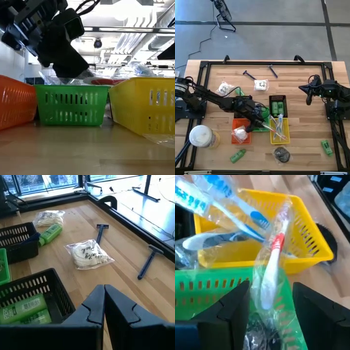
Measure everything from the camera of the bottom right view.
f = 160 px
**Left or right of the gripper: the yellow basket at x=310, y=243?**
right

**Where along the depth axis is the yellow basket at x=310, y=243, counting from the camera (m)? Just the number.**
0.216

